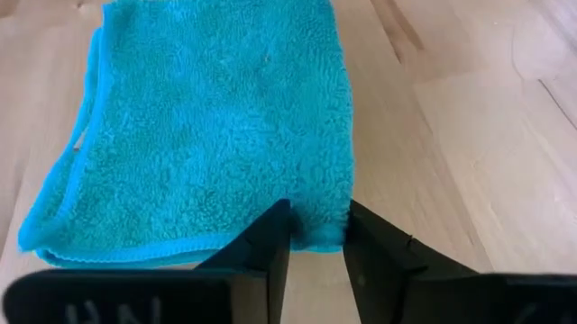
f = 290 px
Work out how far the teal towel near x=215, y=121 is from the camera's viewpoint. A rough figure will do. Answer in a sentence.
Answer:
I'd estimate 142 millimetres.
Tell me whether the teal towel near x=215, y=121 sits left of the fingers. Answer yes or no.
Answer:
yes
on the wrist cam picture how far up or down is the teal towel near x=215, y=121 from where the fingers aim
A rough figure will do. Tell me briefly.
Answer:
Just 26 millimetres up.
